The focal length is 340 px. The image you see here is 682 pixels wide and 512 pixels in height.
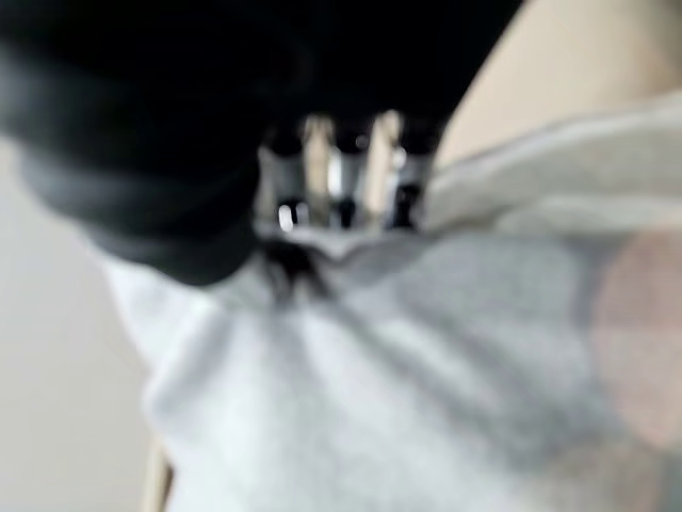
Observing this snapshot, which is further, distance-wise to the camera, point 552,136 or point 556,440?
point 552,136

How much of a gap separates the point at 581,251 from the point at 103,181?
0.14m

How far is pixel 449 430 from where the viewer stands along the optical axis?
3.85 inches

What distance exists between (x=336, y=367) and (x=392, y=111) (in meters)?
0.08

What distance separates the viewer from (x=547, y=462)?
9.4 cm

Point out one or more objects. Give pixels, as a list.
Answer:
- grey cushion (405, 372)

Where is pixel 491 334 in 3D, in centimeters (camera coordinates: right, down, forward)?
(5.4, 2.0, 11.0)

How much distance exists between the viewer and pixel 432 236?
4.89 inches

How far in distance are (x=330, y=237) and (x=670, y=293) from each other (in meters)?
0.11

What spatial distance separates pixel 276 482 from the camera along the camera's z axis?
0.332ft

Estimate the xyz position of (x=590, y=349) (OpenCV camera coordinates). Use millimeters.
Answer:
(81, 24, 103)

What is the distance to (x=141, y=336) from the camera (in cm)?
13.4

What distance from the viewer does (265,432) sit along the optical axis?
0.344ft

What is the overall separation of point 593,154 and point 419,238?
89 mm

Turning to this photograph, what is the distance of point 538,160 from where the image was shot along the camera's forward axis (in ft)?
0.46

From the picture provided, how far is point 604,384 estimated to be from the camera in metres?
0.10
